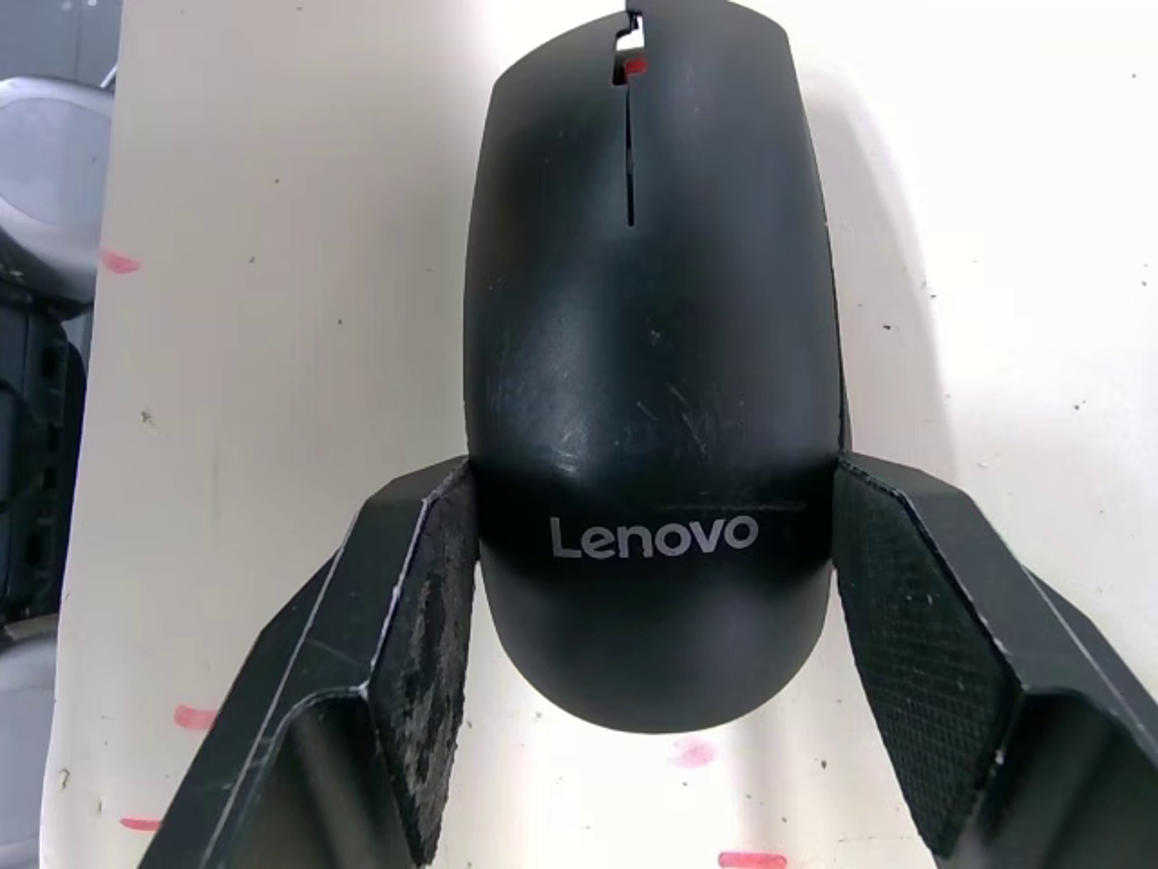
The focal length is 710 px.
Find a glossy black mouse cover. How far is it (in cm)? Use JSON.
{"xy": [657, 408], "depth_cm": 8.6}
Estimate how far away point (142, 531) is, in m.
0.14
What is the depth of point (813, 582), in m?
0.09
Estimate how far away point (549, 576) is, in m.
0.09
